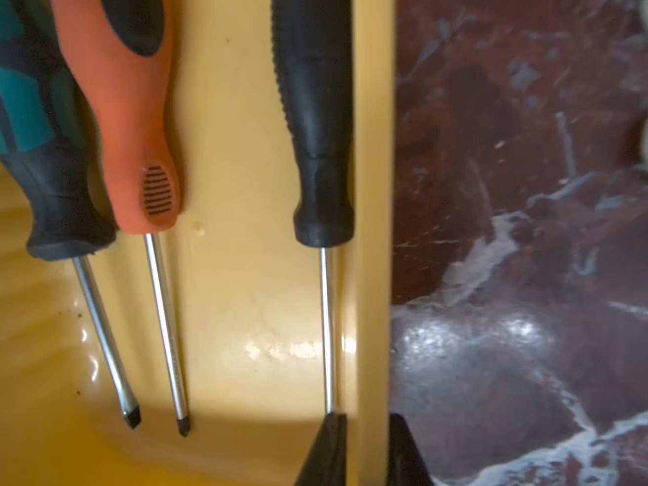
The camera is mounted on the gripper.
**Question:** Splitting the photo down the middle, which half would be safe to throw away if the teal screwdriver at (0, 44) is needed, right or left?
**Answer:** Right

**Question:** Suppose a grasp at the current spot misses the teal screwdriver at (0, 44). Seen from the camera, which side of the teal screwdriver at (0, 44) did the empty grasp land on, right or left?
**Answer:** Right

